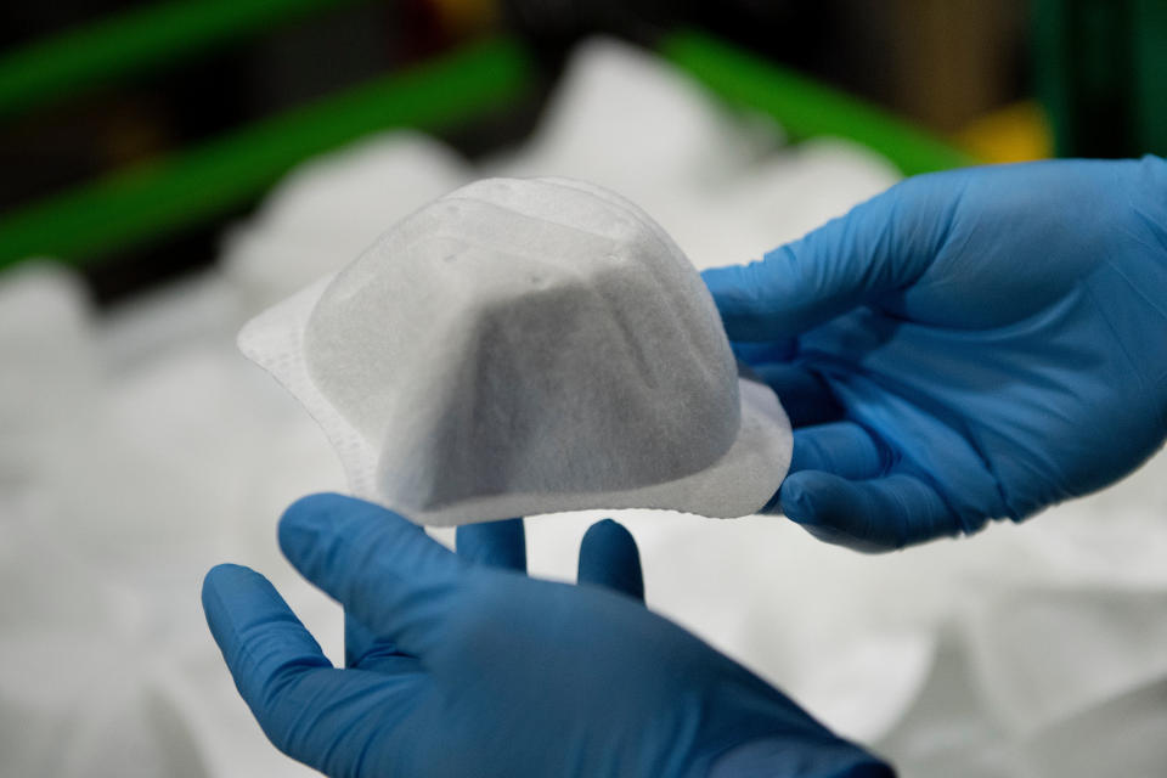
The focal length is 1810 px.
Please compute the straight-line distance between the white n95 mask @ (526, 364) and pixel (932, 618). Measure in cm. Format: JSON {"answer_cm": 22.1}
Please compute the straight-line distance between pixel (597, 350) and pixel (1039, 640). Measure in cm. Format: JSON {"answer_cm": 22.8}
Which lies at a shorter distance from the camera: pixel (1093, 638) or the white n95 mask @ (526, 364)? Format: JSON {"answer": "white n95 mask @ (526, 364)"}
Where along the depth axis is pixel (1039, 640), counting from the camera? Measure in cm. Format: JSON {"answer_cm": 61.1}
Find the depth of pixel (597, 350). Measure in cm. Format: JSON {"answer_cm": 46.7}
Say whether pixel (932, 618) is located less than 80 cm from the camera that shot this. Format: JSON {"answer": true}
